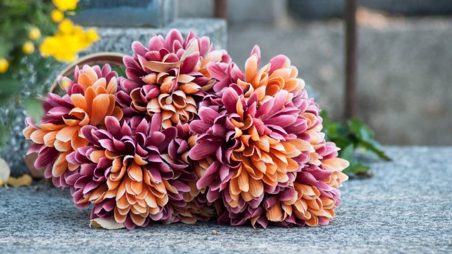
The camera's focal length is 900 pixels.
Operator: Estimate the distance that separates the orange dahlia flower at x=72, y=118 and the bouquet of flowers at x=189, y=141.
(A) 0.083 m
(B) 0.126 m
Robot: (B)
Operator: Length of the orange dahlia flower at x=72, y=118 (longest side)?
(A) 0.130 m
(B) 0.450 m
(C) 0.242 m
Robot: (A)
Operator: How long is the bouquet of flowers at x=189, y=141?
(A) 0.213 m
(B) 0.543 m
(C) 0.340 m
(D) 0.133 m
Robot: (C)
